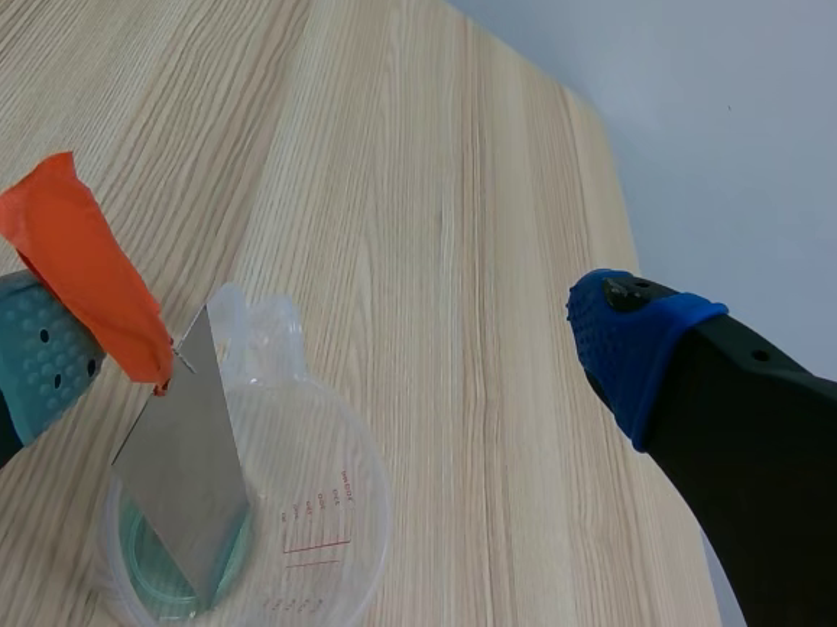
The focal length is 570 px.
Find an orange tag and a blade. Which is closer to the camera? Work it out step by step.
Orange tag: pixel (52, 218), depth: about 8.6 cm
Blade: pixel (177, 464), depth: about 14.9 cm
Compare the depths: 8.6 < 14.9
Closer: orange tag
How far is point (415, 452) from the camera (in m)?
0.320
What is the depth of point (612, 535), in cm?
37.7
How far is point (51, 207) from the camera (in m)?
0.086
